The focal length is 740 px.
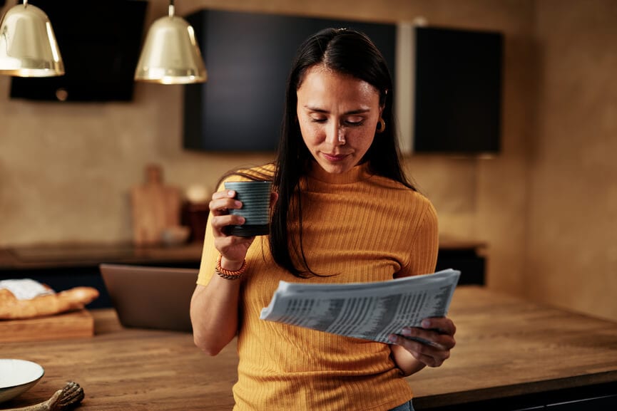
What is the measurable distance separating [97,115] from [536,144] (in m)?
2.91

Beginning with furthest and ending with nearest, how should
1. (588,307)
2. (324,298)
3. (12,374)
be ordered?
(588,307), (12,374), (324,298)

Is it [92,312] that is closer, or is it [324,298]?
[324,298]

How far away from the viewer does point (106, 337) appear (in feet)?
7.20

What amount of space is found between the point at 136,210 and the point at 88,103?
64 cm

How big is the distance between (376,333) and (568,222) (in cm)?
381

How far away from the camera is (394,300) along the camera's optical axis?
4.24 feet

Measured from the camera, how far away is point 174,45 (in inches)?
83.6

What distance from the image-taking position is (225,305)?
1447 millimetres

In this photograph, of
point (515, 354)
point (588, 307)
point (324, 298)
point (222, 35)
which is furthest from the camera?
point (588, 307)

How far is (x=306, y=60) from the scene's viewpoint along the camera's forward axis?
1479 mm

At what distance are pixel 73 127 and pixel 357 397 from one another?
304 cm

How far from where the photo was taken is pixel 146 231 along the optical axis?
4.11 metres

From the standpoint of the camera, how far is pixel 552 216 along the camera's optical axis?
16.4 ft

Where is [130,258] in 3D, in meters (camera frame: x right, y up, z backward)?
(-0.86, -0.25, -3.59)

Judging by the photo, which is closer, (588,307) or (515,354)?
(515,354)

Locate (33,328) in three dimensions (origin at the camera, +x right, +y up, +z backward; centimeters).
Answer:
(-79, -35, -213)

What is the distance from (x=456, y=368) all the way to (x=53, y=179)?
2821 millimetres

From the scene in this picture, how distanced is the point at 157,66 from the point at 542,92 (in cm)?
360

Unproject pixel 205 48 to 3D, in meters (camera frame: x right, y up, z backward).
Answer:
(-0.54, 0.83, -3.90)

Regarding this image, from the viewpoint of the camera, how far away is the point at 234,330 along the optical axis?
59.4 inches

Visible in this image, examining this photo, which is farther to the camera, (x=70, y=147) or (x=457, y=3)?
(x=457, y=3)

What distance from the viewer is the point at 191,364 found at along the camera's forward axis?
6.37 ft
